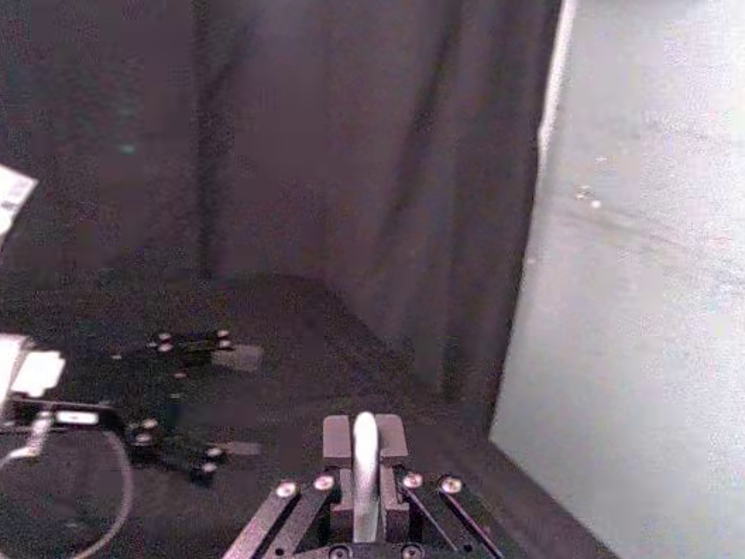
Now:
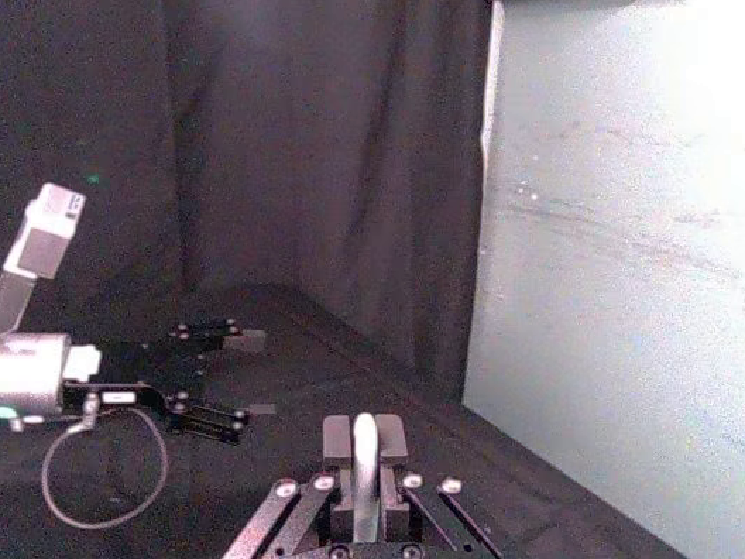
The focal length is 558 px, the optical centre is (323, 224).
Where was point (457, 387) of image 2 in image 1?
[490, 404]
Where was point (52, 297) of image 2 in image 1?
[64, 273]
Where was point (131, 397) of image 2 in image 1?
[92, 418]
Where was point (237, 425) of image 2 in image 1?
[210, 466]
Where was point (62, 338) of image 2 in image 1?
[20, 341]
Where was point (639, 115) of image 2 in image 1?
[736, 118]
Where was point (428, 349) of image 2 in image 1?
[461, 360]
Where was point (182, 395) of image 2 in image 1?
[149, 424]
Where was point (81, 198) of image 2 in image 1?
[29, 183]
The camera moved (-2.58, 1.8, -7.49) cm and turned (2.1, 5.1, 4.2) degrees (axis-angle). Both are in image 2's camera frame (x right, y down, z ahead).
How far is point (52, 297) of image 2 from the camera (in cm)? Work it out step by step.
Match in image 1: (64, 273)
Lens distortion: small
With the camera's turn undone = (64, 273) rotated by (-2.1, -5.1, -4.2) degrees = (5, 318)
Shift in x = 5 - 52 = -47 px
Pixels from centre = 5 - 323 = -318 px
Depth = (focal length * move right - pixels from centre * move ahead) / shift = (558 * (-2.58) - (-318) * (-7.49)) / (-47) = (-1439.64 - 2381.82) / (-47) = -3821.46 / (-47) = 81.3 cm
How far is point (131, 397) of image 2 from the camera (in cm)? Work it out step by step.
Match in image 1: (92, 418)
Lens distortion: small
With the camera's turn undone = (92, 418) rotated by (-2.1, -5.1, -4.2) degrees = (44, 469)
Shift in x = 44 - 131 = -87 px
Pixels from centre = 44 - 323 = -279 px
Depth = (focal length * move right - pixels from centre * move ahead) / shift = (558 * (-2.58) - (-279) * (-7.49)) / (-87) = (-1439.64 - 2089.71) / (-87) = -3529.35 / (-87) = 40.6 cm
